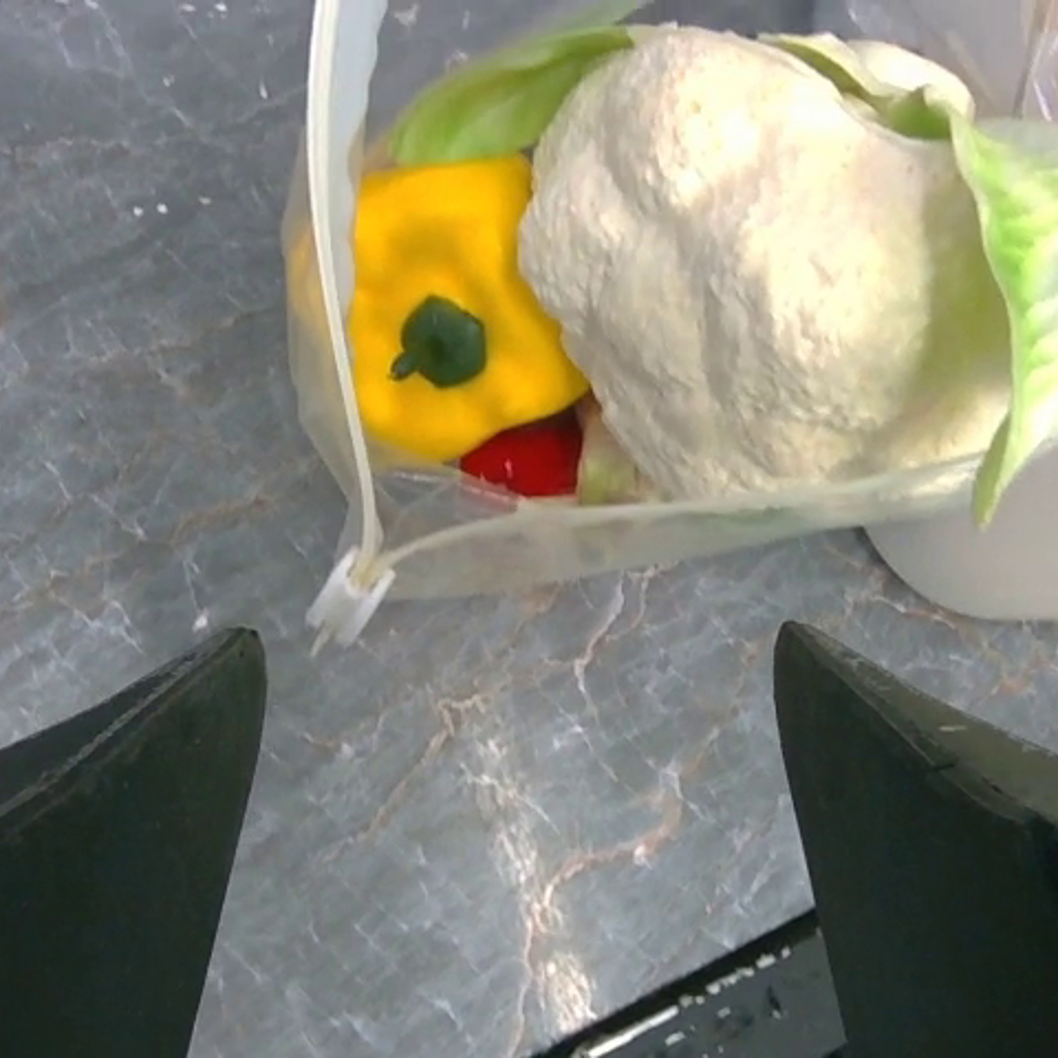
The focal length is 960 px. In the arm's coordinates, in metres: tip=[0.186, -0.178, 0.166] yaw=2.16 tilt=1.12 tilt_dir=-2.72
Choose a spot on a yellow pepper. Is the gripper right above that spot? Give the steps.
Yellow pepper: at (463, 373)
Going straight down, the gripper lands at: (356, 690)
Error right in the image ≈ 0.007 m
Error up in the image ≈ 0.068 m
Image right, in the arm's axes = (cos(yaw), sin(yaw)) = (cos(2.16), sin(2.16)) = (-0.556, 0.831)
Image up, in the arm's axes = (-sin(yaw), cos(yaw)) = (-0.831, -0.556)
Move = error right × image right + error up × image up = 0.007 × (-0.556, 0.831) + 0.068 × (-0.831, -0.556) = (-0.060, -0.032) m
New position = tip + move = (0.186, -0.178) + (-0.060, -0.032) = (0.126, -0.210) m
Length of the move = √((-0.060)² + (-0.032)²) = 0.068 m
Lined up (within 0.02 m)? 0.068 ≥ 0.02, so no
